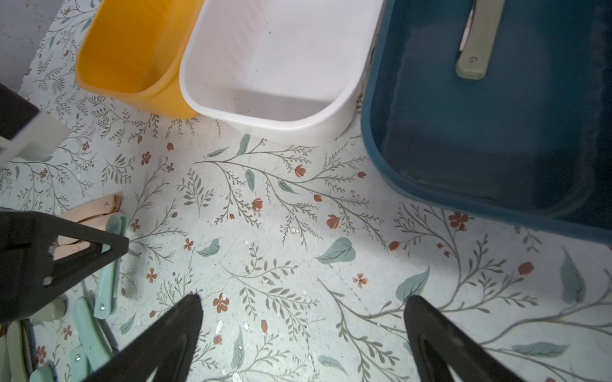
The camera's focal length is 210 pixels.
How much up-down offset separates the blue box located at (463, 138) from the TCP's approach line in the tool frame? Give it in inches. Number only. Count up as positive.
1.7
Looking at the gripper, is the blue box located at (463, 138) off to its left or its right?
right
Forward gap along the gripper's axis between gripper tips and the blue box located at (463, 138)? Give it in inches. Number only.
4.3
